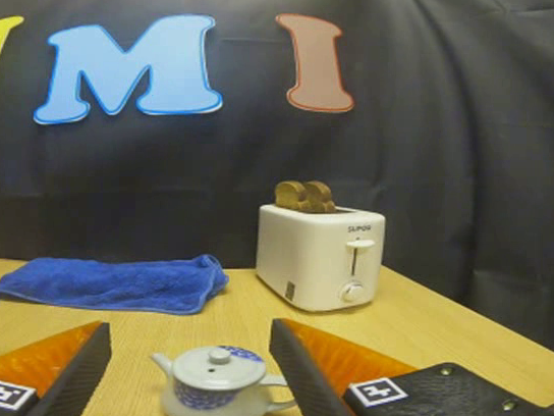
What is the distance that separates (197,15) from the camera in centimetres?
59.8

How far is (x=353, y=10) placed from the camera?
2.321 ft

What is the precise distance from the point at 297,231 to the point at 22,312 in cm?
40.7

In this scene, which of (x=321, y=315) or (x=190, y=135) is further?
(x=190, y=135)

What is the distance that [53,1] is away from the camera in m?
0.52

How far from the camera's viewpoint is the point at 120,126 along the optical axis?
0.55m

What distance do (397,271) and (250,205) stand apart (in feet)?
1.22

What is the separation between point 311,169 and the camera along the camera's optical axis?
66.1 centimetres

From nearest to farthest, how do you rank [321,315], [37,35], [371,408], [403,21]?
1. [371,408]
2. [321,315]
3. [37,35]
4. [403,21]

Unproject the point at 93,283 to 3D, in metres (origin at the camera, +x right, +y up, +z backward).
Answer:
(-0.265, -0.132, -0.410)

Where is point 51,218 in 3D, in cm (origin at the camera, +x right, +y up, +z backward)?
(-44.7, -2.5, -53.3)

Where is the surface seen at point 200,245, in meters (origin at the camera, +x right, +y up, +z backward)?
(-0.149, -0.084, -0.619)

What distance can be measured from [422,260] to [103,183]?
26.82 inches

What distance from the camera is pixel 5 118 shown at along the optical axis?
0.48 meters

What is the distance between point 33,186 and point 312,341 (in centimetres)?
64.3

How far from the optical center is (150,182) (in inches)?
22.57

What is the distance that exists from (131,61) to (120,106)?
0.12 m

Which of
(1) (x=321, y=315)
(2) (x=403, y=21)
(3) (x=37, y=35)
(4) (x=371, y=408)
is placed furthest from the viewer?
(2) (x=403, y=21)

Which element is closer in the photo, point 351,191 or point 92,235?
point 92,235

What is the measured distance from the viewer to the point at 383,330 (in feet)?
1.22

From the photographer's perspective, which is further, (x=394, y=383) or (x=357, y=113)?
(x=357, y=113)

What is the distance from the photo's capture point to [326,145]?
0.66m

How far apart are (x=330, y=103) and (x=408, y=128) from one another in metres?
0.19
